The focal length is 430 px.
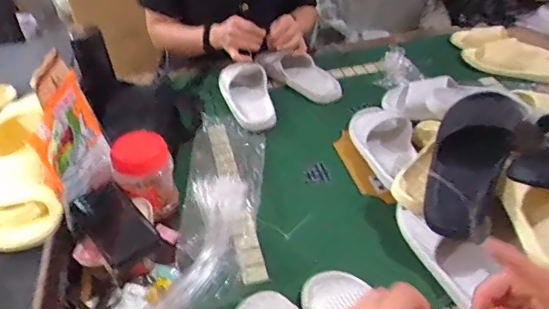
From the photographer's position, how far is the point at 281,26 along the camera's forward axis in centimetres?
99.3

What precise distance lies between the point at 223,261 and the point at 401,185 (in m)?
0.308

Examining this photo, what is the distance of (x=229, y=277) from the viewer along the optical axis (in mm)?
634

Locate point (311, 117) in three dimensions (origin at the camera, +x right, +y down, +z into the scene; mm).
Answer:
(84, -84, 969)

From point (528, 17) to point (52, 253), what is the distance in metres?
1.333

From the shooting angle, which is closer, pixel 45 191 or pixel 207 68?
pixel 45 191

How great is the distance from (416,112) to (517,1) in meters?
0.808

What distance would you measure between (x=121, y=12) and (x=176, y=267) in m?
1.854

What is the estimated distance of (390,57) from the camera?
107.8 cm

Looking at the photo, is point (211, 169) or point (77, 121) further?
point (211, 169)

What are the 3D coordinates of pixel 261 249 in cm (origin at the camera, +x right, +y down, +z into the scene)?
(-2.0, 15.2, 68.6)

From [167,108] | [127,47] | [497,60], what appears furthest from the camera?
[127,47]

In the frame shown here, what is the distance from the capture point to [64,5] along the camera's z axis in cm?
245.0

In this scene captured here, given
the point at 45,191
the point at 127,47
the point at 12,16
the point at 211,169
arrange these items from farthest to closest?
the point at 127,47 > the point at 12,16 > the point at 211,169 > the point at 45,191

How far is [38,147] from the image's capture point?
0.563 m

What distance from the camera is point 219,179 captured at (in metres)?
0.794

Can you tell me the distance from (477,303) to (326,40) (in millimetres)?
1093

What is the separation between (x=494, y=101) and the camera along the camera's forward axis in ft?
2.392

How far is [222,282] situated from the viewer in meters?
0.628

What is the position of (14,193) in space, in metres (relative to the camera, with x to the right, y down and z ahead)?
(-0.350, 0.053, 0.580)

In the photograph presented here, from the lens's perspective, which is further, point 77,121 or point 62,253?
point 77,121

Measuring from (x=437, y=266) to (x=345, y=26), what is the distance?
101.0 centimetres

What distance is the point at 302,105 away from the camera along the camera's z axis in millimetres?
994
